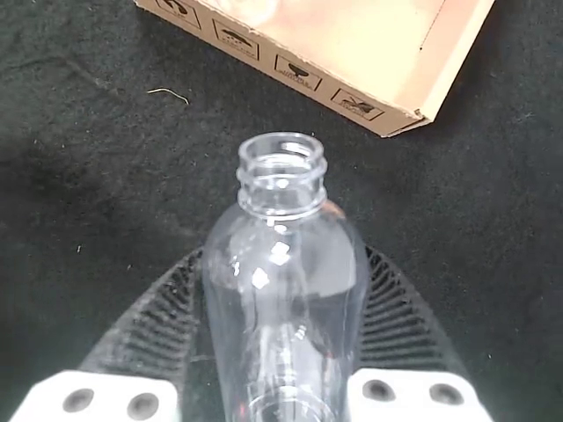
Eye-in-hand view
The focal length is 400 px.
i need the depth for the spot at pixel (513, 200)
Its depth is about 227 mm.
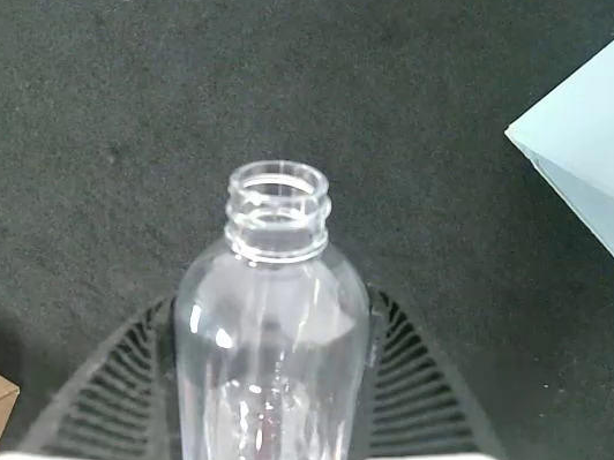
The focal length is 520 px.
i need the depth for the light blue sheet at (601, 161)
Its depth is about 234 mm.
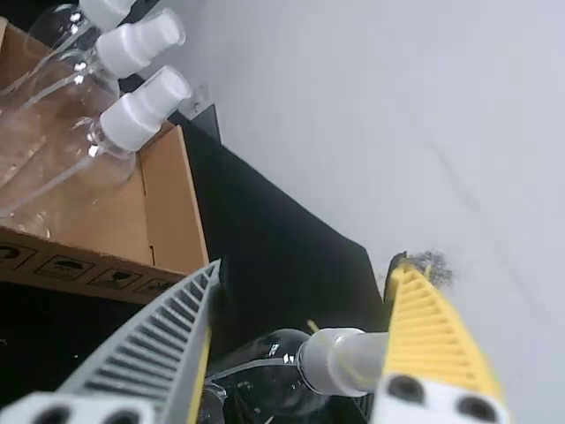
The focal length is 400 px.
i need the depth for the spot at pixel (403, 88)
Its depth is about 915 mm.
